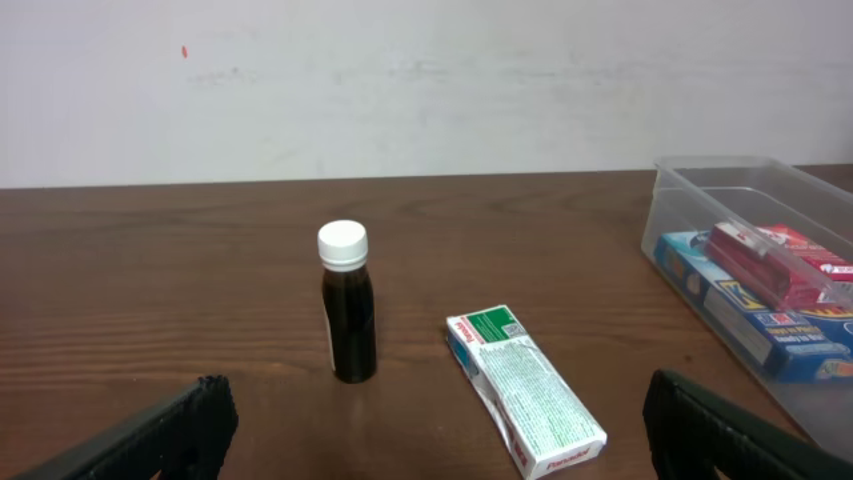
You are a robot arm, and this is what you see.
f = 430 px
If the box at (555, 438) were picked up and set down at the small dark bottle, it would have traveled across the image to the left.
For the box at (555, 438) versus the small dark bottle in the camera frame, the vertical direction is down.
